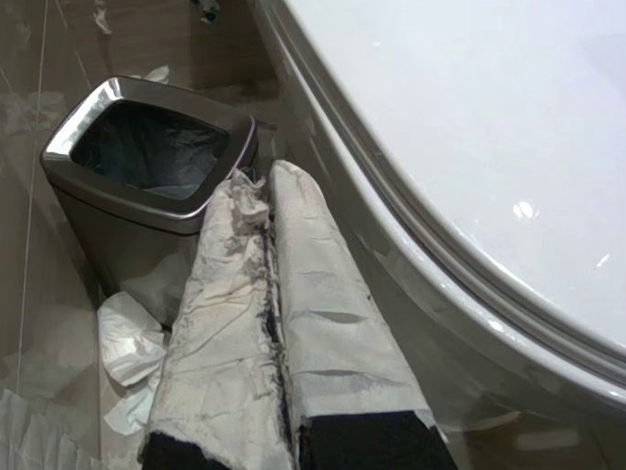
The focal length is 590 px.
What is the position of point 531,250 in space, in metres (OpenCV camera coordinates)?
(0.144, 0.009, 0.431)

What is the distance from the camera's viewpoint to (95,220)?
70.5cm

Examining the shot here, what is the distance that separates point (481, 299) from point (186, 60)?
35.29 inches

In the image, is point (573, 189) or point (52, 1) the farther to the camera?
point (52, 1)

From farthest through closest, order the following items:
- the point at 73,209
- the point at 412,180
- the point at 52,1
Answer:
the point at 52,1, the point at 73,209, the point at 412,180

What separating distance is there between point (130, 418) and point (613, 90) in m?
0.694

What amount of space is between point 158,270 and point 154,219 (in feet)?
0.396

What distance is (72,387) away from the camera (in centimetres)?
71.5

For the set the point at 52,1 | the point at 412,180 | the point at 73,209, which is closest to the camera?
the point at 412,180

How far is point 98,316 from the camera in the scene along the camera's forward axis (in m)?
0.905

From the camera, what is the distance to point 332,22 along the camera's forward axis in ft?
1.861

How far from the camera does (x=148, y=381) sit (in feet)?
2.733

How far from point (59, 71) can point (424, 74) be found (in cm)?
69.9

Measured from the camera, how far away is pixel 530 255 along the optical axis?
1.405 ft

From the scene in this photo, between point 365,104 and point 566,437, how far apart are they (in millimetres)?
508

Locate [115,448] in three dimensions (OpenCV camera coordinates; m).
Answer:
(-0.275, 0.298, 0.801)

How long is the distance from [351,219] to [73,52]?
0.844m

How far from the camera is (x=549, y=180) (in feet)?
1.510

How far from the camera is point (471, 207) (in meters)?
0.446

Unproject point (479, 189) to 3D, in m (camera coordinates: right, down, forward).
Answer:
(0.117, -0.033, 0.454)

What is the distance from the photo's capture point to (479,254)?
1.402ft

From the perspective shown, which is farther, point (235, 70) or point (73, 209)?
point (235, 70)
